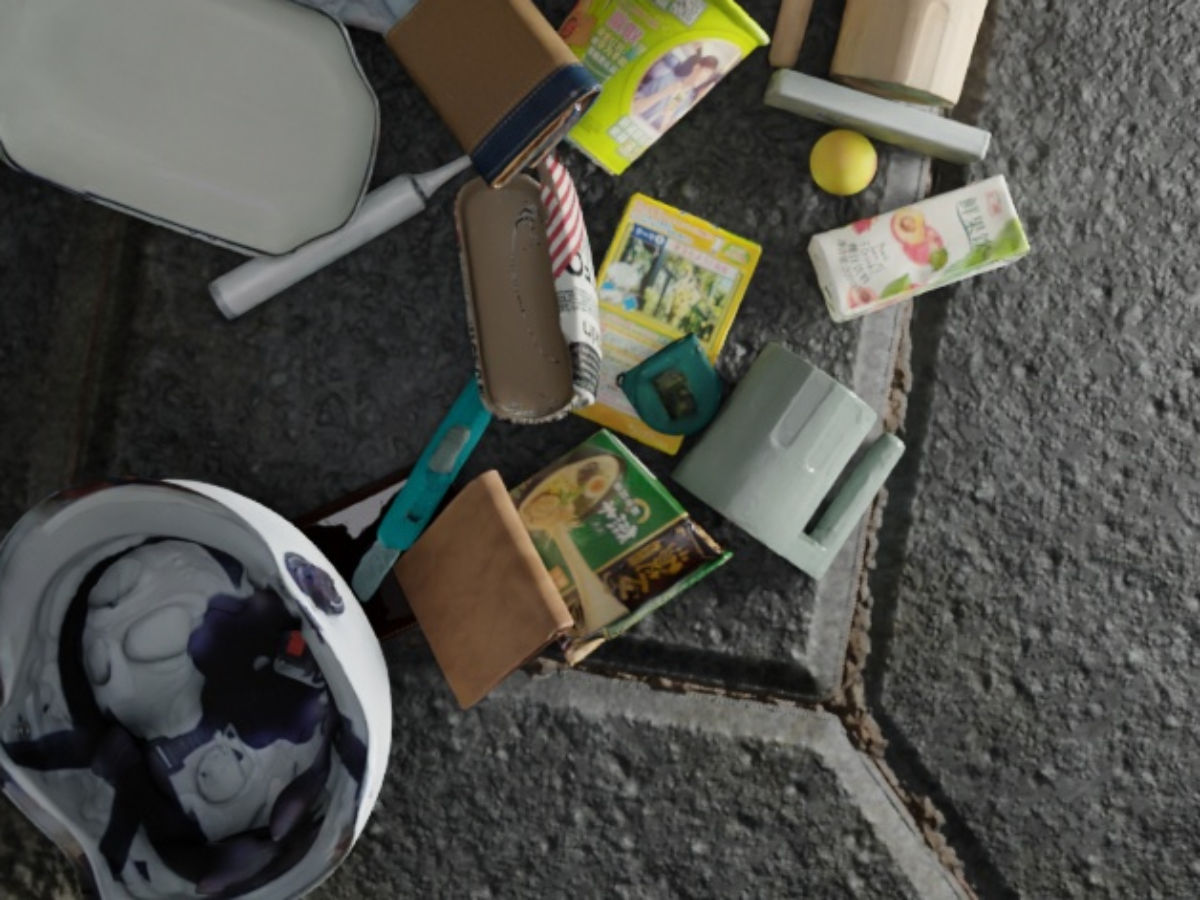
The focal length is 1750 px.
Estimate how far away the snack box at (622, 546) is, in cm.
104.1
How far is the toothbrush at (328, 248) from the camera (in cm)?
107.6
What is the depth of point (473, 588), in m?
1.01
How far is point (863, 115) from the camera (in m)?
1.05
